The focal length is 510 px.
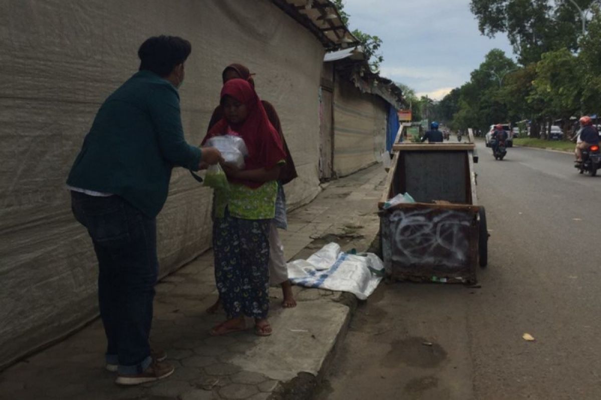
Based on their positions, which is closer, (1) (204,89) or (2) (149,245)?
(2) (149,245)

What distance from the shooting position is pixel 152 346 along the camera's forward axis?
3168 millimetres

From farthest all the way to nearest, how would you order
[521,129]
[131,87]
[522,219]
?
[521,129]
[522,219]
[131,87]

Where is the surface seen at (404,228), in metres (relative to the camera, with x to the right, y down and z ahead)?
(0.95, 0.26, 4.72)

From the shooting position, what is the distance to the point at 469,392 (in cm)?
285

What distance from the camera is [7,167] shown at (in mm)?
2715

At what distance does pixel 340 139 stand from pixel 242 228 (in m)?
10.6

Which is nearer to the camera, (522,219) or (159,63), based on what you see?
(159,63)

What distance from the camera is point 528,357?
326 centimetres

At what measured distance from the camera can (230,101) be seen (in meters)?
3.11

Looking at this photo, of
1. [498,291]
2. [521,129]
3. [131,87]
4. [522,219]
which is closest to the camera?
[131,87]

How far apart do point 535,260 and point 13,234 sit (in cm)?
493

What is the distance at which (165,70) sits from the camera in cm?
258

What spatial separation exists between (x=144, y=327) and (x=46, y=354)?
0.82 metres

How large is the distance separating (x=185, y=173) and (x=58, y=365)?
2246 millimetres

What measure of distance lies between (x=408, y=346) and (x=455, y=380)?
54cm

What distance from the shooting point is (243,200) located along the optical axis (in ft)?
10.6

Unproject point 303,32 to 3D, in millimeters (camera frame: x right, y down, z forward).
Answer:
(47, -2865, 8773)

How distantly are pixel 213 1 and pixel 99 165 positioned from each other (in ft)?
11.5

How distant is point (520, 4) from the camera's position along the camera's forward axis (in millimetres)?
43125

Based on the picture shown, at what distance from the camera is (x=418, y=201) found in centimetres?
670

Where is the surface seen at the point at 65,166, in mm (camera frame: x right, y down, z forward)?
(-1428, -202, 3125)

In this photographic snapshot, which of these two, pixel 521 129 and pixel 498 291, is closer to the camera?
pixel 498 291
